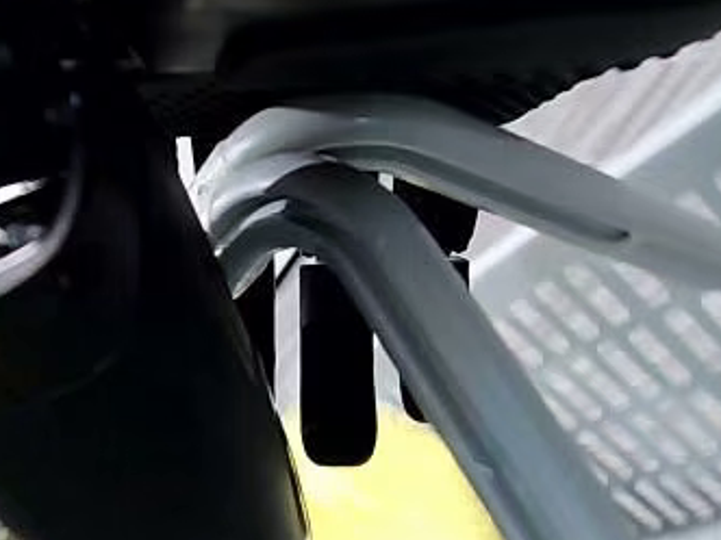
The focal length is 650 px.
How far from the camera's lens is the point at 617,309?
1.036ft

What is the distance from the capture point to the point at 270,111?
71mm

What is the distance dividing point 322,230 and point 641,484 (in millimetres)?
344

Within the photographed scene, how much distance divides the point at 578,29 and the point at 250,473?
5.3 centimetres

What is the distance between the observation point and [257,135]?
0.07m

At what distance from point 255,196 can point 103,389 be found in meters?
0.03

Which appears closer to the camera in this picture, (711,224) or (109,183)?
(109,183)

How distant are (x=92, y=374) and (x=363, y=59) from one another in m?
0.04

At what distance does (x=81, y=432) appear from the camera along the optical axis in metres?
0.06

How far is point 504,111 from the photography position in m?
0.08

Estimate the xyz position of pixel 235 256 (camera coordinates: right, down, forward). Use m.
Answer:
(-0.015, -0.002, 0.080)

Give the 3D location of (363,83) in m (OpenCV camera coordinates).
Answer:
(0.000, -0.018, 0.066)

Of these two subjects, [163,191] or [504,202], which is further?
[504,202]

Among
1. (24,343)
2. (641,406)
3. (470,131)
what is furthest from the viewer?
(641,406)

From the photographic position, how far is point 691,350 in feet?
1.05

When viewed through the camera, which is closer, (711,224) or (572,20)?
(572,20)

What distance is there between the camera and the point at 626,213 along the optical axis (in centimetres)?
9.5

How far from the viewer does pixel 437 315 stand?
0.07 metres

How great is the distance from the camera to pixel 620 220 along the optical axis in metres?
0.09

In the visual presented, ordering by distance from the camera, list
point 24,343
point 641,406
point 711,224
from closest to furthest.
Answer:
point 24,343
point 711,224
point 641,406

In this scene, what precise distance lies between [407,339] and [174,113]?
0.111 ft

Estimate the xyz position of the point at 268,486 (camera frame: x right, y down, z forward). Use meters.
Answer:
(-0.011, 0.025, 0.072)

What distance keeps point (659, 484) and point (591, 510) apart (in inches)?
12.30
